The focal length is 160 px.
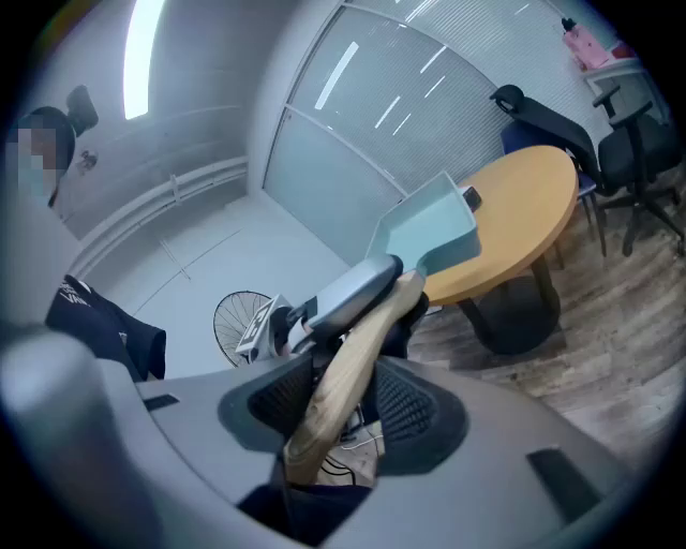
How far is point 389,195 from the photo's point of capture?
1.318 meters

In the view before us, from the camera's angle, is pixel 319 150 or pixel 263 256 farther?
pixel 263 256

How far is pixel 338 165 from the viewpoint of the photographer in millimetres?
1340

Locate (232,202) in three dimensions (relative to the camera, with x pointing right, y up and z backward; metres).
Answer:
(-1.563, 1.012, -1.880)

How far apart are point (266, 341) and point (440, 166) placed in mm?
1448

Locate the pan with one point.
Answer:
(434, 230)

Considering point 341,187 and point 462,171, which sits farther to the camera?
point 341,187

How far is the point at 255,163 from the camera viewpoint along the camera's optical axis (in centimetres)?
167.7

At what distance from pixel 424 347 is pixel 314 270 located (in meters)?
1.389

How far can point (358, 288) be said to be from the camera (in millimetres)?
99

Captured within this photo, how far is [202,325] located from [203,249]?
0.859m

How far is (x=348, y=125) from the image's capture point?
41.79 inches

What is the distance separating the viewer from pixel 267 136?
1.388 meters

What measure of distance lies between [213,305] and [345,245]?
1.544 m

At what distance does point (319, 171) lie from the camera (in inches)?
57.05

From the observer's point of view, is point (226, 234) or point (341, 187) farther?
point (226, 234)

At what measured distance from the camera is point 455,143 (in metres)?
0.817

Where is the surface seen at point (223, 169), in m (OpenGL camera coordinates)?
(-1.543, 1.339, -1.567)

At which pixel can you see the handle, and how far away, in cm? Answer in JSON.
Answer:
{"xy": [341, 379], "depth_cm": 9.4}
